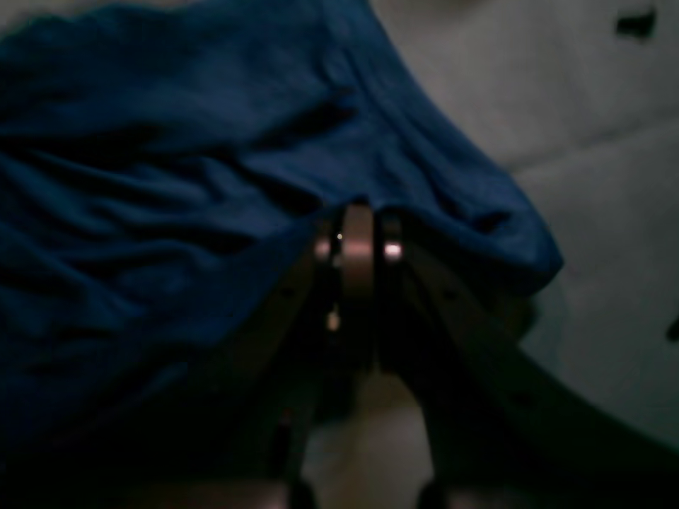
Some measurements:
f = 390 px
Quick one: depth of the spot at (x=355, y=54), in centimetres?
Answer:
~19.0 cm.
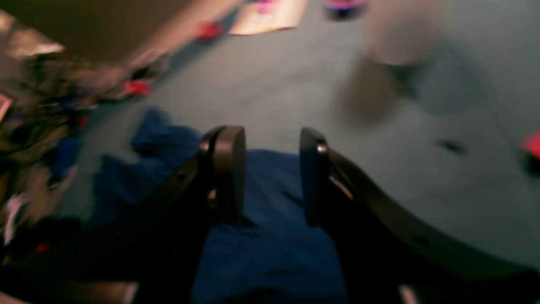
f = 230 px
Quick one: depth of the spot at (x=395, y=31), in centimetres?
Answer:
~27.8 cm.
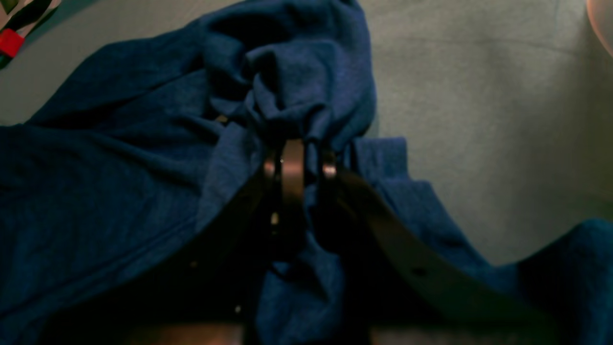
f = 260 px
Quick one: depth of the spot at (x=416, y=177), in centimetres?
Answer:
~12.4 cm.
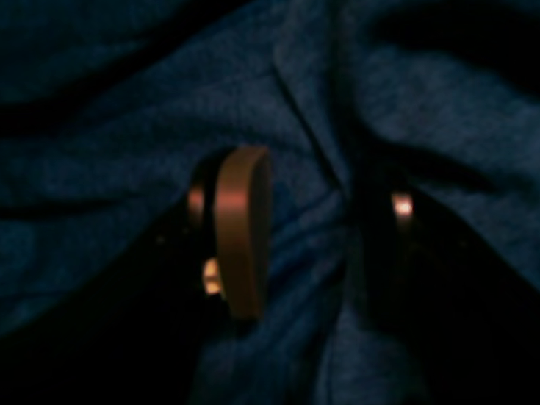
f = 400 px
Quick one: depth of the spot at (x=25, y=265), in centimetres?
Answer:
~13.5 cm.
